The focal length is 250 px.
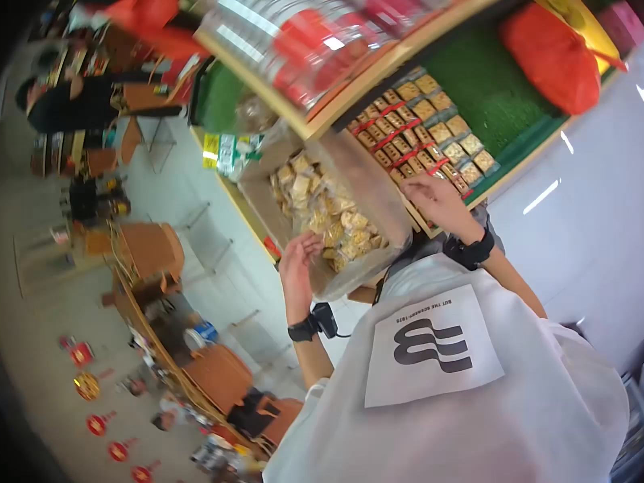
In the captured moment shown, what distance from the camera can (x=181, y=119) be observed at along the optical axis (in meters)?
1.95

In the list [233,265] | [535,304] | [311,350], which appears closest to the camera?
[535,304]

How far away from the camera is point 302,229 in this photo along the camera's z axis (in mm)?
798

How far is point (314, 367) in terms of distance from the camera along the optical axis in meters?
0.45

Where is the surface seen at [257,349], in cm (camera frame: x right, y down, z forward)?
(-63.6, 102.9, 216.2)

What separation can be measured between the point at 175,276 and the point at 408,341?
1.95 m

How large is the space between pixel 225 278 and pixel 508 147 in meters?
2.18

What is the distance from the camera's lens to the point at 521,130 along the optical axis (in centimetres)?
52.4

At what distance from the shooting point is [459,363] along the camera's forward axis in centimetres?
22.1

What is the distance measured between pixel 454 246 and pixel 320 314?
0.27 meters

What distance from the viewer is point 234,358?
63.24 inches

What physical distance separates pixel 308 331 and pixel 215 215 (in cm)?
184.0

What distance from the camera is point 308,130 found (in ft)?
1.05

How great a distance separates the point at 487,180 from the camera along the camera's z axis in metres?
0.60

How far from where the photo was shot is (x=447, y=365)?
0.23m

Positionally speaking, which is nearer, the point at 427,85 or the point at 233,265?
the point at 427,85

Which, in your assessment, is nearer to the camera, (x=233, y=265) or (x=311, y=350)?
(x=311, y=350)

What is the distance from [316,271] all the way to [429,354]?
21.17 inches

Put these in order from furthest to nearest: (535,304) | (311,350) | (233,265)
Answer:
(233,265), (311,350), (535,304)

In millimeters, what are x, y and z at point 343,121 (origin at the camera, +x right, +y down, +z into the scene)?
(32, -190, 358)

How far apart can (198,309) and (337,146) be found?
2.44 meters

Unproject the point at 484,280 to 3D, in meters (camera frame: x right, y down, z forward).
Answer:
(0.240, 0.060, 0.307)
